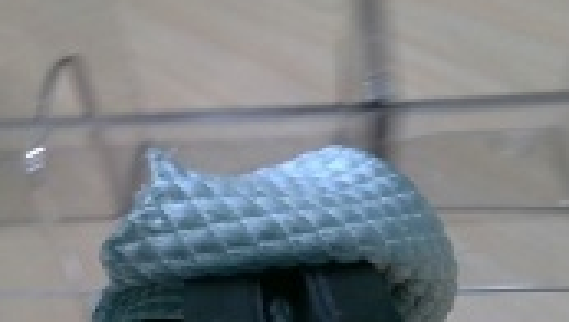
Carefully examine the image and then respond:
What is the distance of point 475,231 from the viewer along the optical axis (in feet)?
0.813

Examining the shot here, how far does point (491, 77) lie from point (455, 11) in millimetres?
55

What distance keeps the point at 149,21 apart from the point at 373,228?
0.296 metres

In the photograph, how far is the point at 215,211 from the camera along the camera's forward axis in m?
0.093

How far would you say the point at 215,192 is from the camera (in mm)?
95

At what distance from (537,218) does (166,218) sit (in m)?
0.187

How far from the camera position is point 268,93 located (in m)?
0.315

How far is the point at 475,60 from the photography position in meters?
0.322

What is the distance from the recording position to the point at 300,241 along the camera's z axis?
0.092 m

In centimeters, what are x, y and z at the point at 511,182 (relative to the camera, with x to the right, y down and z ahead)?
(7.9, 0.8, 26.4)

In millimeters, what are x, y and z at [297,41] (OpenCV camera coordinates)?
(5, -55, 345)

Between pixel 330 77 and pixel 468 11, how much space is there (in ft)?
0.261

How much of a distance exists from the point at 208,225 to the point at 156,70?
0.253m

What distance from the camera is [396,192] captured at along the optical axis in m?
0.101

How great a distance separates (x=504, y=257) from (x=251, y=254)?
0.165 metres

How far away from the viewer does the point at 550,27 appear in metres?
0.336

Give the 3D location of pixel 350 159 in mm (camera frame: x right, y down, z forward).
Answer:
(9, 0, 106)

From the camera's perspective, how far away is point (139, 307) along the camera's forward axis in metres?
0.098
